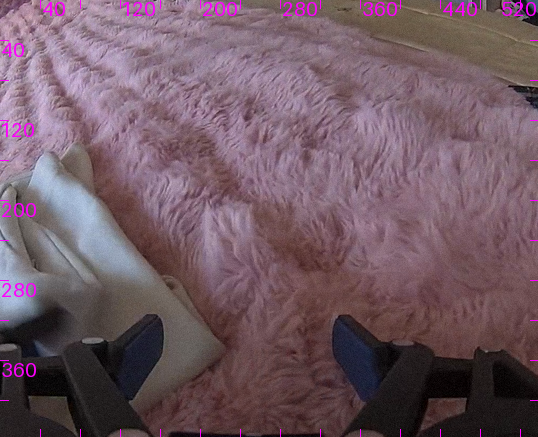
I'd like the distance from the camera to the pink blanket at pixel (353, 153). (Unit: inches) 9.4 in
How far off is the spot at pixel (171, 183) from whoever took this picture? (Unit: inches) 10.5 in
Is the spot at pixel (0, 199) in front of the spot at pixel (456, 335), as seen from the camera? no
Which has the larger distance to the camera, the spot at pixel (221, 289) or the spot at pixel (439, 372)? the spot at pixel (221, 289)
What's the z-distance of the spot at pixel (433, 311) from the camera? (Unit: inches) 6.2 in
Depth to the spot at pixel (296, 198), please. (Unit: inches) 9.2 in
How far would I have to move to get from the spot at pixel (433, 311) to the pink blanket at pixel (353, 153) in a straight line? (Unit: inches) 4.6 in
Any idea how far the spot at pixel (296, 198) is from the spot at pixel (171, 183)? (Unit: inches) 3.6 in
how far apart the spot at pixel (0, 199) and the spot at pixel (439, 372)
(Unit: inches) 13.6 in
